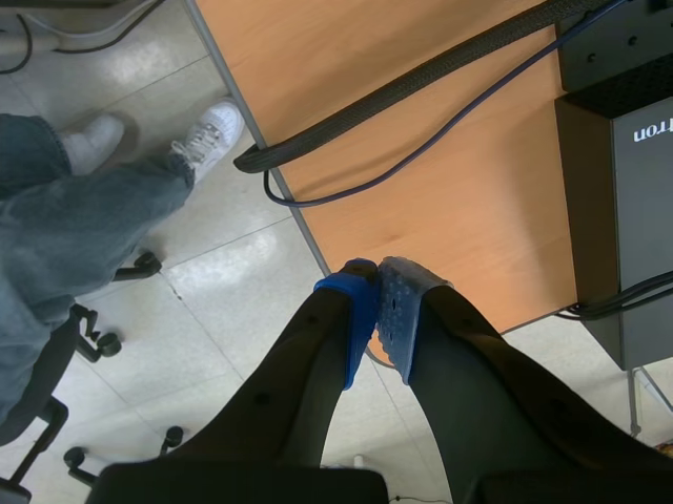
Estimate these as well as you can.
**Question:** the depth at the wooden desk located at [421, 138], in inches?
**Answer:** About 13.3 inches

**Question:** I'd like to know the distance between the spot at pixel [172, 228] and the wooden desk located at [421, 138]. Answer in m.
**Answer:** About 0.971 metres

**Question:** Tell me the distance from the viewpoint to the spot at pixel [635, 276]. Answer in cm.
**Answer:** About 32.3 centimetres

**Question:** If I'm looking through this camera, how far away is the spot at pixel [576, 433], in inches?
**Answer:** About 2.4 inches

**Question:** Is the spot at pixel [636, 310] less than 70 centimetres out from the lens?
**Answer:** Yes

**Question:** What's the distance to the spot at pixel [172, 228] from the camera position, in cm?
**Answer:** About 115.1 centimetres

